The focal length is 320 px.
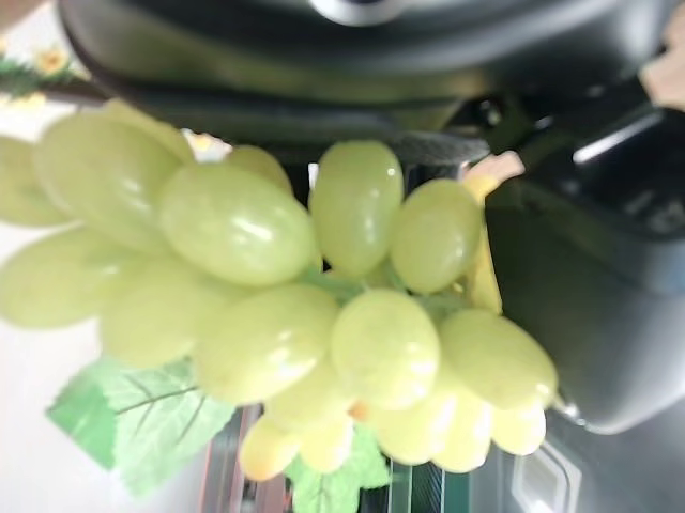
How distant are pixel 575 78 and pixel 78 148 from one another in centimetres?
9.1

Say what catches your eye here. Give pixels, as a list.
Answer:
- dark palm (322, 44)
- grapes (353, 322)

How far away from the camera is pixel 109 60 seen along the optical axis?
52mm

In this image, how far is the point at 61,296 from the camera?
67mm

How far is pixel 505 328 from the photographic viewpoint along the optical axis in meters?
0.071

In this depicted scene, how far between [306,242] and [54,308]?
0.054m

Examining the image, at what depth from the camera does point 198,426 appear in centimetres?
13.8

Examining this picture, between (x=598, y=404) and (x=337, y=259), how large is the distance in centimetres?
6.4

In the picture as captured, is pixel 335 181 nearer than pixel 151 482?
Yes

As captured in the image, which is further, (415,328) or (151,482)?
(151,482)

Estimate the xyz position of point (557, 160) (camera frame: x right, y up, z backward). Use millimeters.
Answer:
(34, 19, -57)

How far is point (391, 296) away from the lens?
66mm

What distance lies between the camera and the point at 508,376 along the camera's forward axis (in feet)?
0.223

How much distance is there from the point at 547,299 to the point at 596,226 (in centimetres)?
1.8

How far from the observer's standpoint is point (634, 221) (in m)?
0.049

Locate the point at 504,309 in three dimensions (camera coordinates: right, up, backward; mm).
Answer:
(33, -9, -74)

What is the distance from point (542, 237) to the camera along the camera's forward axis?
60 mm

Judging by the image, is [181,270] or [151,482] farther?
[151,482]
